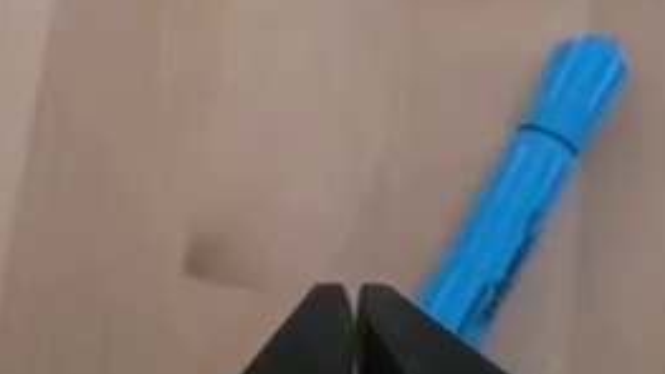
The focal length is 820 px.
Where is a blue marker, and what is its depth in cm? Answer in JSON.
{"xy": [585, 74], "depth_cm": 19.1}
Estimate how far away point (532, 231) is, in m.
0.186
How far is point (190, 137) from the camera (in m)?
0.212
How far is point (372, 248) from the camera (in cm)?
20.1
